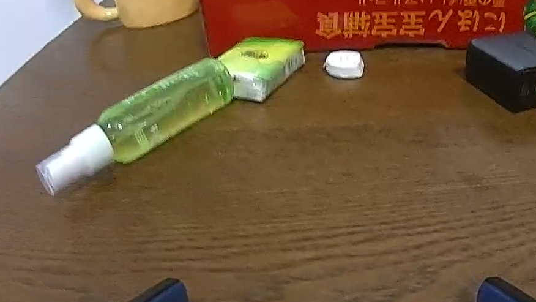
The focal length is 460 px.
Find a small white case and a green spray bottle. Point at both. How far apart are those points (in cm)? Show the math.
Small white case: pixel (345, 64), depth ≈ 31.4 cm
Green spray bottle: pixel (155, 116), depth ≈ 24.2 cm
Offset in the image plane ≈ 11.6 cm
Depth offset = 31.4 - 24.2 = 7.2 cm
Total distance = √(offset in the image plane² + depth offset²) = √(11.6² + 7.2²) = 13.7 cm
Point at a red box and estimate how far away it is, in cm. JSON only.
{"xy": [394, 15], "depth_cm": 33.5}
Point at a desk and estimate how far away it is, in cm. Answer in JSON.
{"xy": [339, 198], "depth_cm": 21.3}
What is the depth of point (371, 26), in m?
0.34
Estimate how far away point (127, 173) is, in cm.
23.3
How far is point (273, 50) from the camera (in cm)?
31.1
